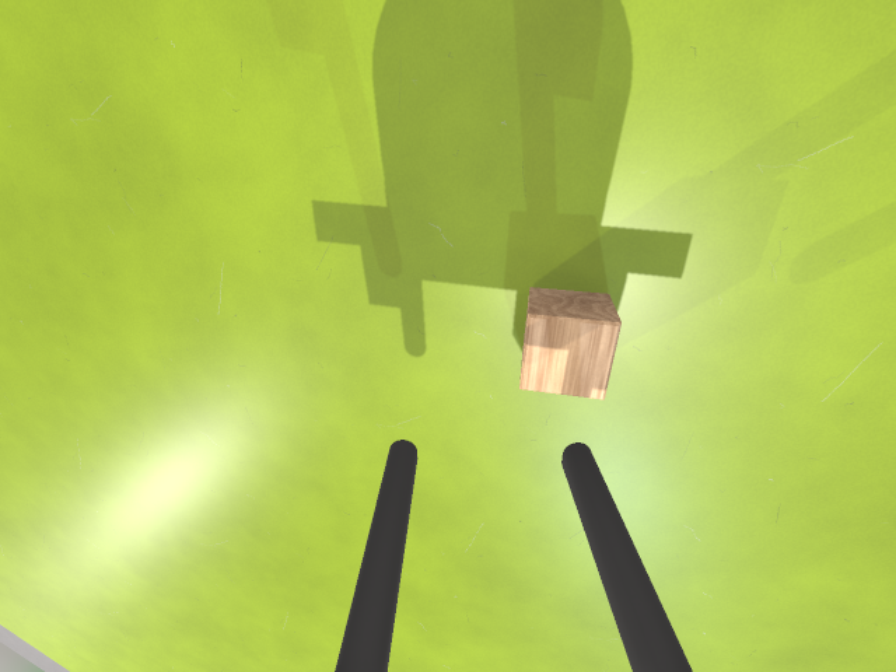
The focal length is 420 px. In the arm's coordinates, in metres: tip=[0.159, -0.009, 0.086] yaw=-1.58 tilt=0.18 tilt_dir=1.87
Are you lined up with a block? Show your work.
Block: at (569, 342)
Where the gripper would land: (500, 382)
Error right in the image ≈ 0.021 m
Error up in the image ≈ 0.033 m
Image right, in the arm's axes = (cos(yaw), sin(yaw)) = (cos(-1.58), sin(-1.58)) = (-0.009, -1.000)
Image up, in the arm's axes = (-sin(yaw), cos(yaw)) = (1.000, -0.009)
Move = error right × image right + error up × image up = 0.021 × (-0.009, -1.000) + 0.033 × (1.000, -0.009) = (0.033, -0.021) m
Target = tip + move = (0.159, -0.009) + (0.033, -0.021) = (0.192, -0.030) m
Distance to move = √(0.033² + (-0.021)²) = 0.039 m
Lined up (within 0.02 m)? 0.039 ≥ 0.02, so no
